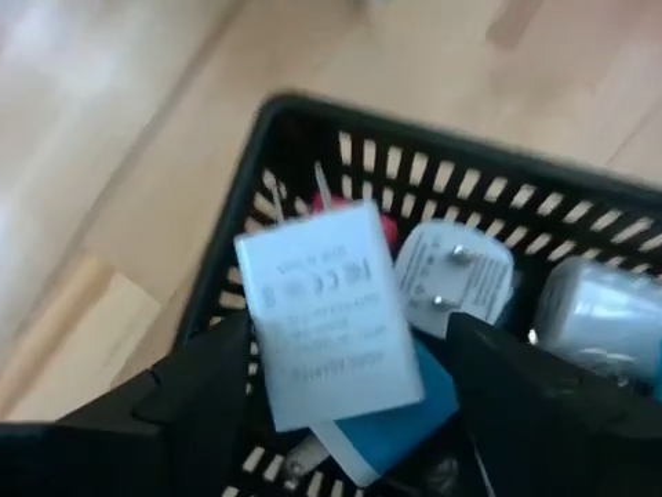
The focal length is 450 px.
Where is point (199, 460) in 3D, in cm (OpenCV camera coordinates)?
(-2.1, 3.4, 7.0)

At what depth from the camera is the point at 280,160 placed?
112mm

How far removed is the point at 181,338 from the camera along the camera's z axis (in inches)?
3.94

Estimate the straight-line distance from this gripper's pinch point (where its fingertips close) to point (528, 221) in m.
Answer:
0.054

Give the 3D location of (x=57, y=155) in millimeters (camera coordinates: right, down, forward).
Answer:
(-111, -38, 176)

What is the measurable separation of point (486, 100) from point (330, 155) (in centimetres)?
7.5

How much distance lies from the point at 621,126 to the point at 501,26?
54 millimetres

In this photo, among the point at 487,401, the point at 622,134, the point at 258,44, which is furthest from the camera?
the point at 258,44

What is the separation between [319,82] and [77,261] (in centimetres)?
11.5

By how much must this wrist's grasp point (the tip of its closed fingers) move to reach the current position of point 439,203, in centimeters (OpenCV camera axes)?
(2.4, -3.2, 1.5)

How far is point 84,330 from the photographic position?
0.163m

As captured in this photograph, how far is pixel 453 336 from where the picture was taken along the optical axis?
0.104 metres

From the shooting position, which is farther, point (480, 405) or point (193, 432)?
point (480, 405)

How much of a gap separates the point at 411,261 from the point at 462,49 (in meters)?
0.095

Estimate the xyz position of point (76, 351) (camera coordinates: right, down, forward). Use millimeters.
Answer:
(-96, 39, 163)

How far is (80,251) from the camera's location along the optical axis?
168mm

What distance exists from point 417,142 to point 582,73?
97 millimetres

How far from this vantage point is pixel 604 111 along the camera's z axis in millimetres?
156

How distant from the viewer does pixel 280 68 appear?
0.171 metres

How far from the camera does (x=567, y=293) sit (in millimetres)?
119

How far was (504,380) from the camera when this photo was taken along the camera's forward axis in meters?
0.083

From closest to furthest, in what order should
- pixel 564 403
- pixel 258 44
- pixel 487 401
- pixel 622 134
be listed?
pixel 564 403 < pixel 487 401 < pixel 622 134 < pixel 258 44

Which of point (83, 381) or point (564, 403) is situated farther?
point (83, 381)

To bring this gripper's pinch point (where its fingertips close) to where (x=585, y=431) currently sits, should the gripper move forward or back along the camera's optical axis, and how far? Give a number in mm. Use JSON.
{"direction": "back", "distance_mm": 47}

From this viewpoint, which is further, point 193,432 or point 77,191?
point 77,191

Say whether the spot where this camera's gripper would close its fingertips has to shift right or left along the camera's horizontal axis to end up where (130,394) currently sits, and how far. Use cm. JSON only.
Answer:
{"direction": "left", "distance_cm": 3.5}

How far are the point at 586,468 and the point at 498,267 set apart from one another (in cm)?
5.4
